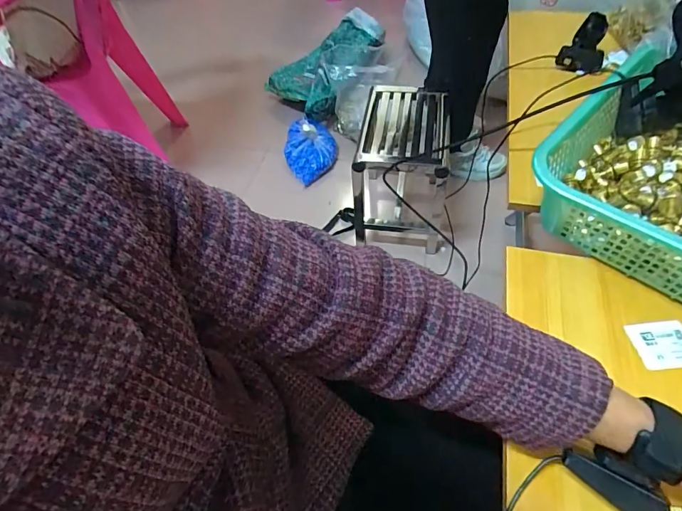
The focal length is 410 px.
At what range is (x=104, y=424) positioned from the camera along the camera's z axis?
0.543 ft

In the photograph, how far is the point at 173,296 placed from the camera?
0.624ft

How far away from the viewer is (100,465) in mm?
162

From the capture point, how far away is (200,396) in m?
0.211

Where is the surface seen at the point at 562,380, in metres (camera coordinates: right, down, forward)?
(0.159, 0.090, 0.292)

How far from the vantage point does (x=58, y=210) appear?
0.162m

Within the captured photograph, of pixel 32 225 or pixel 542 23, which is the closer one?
pixel 32 225

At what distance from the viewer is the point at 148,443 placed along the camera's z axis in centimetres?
17.9

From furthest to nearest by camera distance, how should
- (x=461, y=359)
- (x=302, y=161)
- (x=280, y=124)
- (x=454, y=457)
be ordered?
(x=280, y=124), (x=302, y=161), (x=454, y=457), (x=461, y=359)

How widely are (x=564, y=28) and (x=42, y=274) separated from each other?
3.580 feet

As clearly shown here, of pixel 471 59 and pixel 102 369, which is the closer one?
pixel 102 369

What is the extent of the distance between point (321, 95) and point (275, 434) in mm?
1205

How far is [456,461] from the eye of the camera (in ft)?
1.535

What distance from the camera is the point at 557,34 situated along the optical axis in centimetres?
91.4

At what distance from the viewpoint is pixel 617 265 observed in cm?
46.3

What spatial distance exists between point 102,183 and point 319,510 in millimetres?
334

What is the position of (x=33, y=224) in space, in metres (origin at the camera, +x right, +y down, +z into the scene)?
(-0.120, -0.012, 0.158)

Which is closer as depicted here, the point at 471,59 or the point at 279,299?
the point at 279,299

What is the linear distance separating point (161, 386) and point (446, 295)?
0.671 ft

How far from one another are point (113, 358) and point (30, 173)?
7.9 cm

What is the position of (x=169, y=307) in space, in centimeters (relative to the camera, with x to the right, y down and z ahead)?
(-8.0, 2.4, 18.8)

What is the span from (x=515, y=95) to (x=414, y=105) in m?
0.351

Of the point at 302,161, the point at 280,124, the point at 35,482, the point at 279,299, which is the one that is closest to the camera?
the point at 35,482
